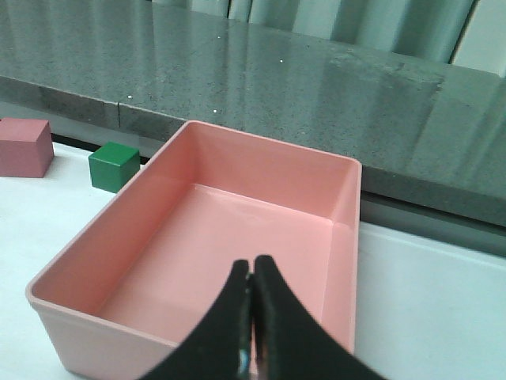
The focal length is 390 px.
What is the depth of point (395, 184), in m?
0.517
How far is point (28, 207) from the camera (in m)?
0.500
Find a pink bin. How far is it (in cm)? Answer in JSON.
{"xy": [222, 195], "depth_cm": 56.5}
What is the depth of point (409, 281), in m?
0.483
